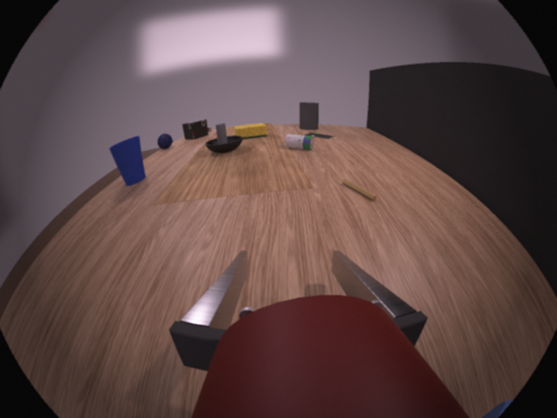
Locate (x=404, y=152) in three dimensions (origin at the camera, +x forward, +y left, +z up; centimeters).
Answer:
(44.7, -37.0, 16.6)

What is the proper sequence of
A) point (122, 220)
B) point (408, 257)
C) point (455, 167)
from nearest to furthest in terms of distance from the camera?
point (408, 257)
point (122, 220)
point (455, 167)

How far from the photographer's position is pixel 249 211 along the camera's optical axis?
22.1cm

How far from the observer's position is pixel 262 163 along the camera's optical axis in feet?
1.160

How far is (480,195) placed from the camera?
0.226 meters

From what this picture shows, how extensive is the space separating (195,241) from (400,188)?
30.3 centimetres

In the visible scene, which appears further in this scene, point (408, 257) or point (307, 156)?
point (307, 156)

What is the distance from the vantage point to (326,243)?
173 mm

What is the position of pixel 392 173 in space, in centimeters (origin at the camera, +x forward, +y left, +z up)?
(31.3, -22.0, 6.9)

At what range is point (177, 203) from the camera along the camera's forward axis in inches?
9.57

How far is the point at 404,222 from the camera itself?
190mm

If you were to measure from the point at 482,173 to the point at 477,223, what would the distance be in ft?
0.489

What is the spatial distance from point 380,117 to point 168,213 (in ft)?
2.619

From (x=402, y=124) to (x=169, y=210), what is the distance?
687mm

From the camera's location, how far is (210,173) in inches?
12.97

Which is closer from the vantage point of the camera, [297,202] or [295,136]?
[297,202]

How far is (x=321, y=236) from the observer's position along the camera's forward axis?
181 mm
